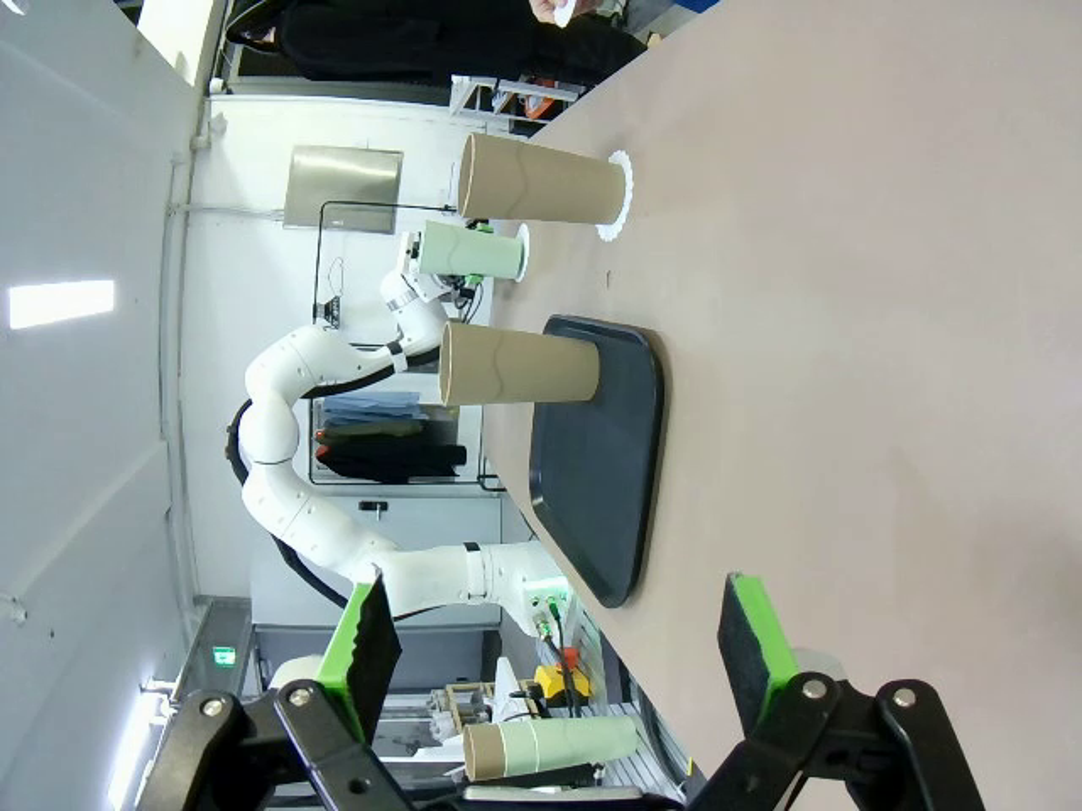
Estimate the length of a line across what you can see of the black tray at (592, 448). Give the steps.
True size ≈ 26.1 cm
Edges: (580, 573), (608, 324)
Apparent size = √((608 - 580)² + (573 - 324)²) = 251 px
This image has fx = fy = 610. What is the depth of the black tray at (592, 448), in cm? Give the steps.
Depth = focal length · true size / apparent size = 610 · 26.1 / 251 = 63.4 cm
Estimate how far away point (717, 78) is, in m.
0.41
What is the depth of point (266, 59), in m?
3.44
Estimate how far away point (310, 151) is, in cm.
371.5
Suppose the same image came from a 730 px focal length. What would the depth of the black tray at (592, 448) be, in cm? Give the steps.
Depth = focal length · true size / apparent size = 730 · 26.1 / 251 = 75.9 cm
